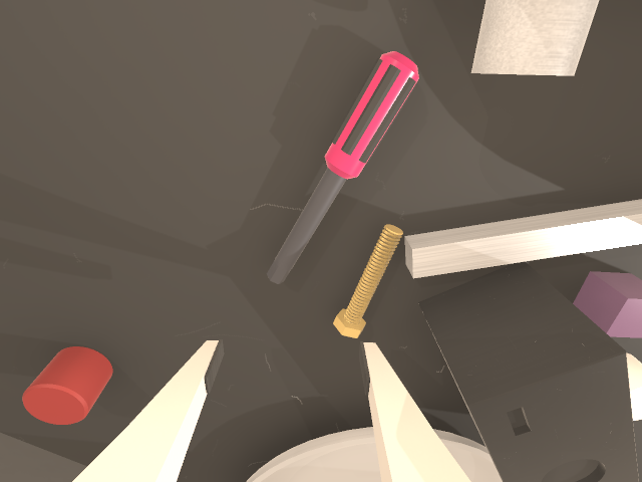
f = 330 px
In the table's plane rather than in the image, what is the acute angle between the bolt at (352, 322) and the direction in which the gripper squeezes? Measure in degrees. 73 degrees.
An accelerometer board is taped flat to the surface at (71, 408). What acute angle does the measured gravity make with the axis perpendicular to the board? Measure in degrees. 0 degrees.
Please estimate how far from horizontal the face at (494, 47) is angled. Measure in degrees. 67 degrees.
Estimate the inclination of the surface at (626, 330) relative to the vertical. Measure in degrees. 90 degrees.
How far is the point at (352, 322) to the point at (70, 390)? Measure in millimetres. 153 mm.
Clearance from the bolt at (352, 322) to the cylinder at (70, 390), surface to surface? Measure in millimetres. 139 mm.
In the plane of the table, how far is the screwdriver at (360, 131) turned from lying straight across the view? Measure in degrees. 60 degrees.
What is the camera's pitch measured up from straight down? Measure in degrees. 27 degrees.
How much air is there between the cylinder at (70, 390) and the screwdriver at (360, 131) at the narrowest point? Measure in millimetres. 119 mm.
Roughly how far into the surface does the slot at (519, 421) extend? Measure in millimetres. 3 mm.
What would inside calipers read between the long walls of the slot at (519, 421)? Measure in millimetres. 7 mm.
